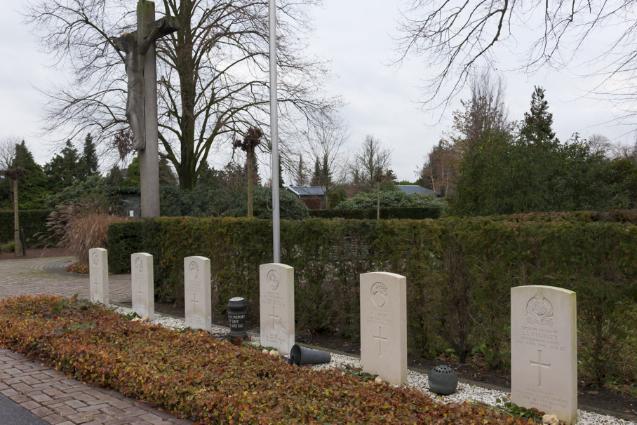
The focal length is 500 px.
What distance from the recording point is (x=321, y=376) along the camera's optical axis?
4756mm

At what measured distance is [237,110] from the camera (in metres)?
18.6

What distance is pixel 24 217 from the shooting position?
80.6 ft

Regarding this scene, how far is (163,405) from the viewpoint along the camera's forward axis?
440 cm

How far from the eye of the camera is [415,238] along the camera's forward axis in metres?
5.72

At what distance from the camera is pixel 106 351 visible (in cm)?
555

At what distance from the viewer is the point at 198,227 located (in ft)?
28.3

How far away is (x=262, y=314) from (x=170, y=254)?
3606 mm

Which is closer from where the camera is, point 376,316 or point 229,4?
point 376,316

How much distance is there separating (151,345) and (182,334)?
2.24 feet

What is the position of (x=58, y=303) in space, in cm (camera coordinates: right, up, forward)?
(-418, -146, 815)

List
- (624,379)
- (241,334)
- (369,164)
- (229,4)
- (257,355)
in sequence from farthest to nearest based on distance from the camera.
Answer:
1. (369,164)
2. (229,4)
3. (241,334)
4. (257,355)
5. (624,379)

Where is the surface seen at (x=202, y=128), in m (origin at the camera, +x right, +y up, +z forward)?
(-4.44, 3.20, 19.35)

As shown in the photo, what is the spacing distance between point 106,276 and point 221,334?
10.6ft

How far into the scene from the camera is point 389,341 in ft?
15.9

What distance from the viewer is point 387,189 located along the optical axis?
3732cm

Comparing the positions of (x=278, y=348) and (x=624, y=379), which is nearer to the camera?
(x=624, y=379)

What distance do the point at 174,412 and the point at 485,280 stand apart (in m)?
3.21

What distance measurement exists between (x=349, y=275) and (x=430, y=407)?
259 cm

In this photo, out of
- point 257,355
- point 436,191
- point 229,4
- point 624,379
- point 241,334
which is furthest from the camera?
point 436,191

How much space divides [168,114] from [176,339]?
47.7 feet

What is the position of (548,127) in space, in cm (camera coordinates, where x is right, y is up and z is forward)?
(1354, 502, 2951)

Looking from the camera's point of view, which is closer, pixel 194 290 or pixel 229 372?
pixel 229 372
